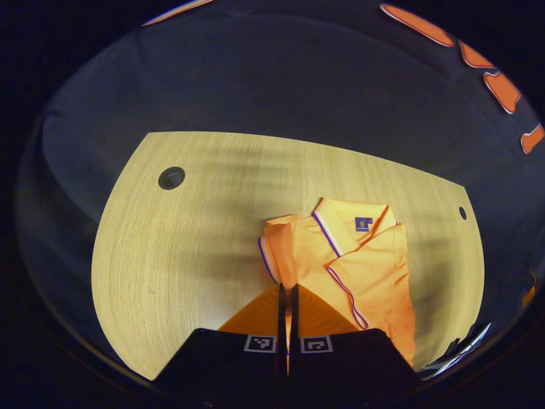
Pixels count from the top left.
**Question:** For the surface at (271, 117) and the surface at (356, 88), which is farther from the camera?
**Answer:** the surface at (271, 117)

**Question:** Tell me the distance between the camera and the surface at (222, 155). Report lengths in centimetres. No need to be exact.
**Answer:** 36 cm

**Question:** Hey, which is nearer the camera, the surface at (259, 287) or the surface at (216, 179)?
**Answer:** the surface at (259, 287)

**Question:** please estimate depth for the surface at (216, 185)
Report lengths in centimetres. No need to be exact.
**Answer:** 32 cm

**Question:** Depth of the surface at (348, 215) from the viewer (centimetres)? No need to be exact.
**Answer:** 31 cm

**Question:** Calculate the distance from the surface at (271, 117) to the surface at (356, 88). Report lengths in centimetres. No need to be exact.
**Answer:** 18 cm

